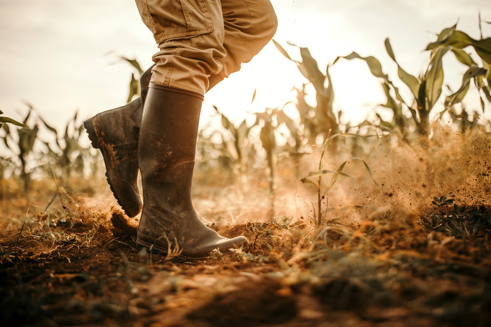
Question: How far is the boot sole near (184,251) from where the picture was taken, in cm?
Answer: About 89.1 cm from the camera.

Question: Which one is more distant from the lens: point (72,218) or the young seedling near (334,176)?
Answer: I think point (72,218).

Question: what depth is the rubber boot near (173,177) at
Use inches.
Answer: The camera is 36.1 in from the rubber boot near (173,177).

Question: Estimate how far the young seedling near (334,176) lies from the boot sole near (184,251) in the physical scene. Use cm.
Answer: ~46.9 cm

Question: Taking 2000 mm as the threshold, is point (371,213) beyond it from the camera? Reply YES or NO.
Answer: NO

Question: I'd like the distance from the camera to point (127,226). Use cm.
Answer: It's 106.3 cm away.

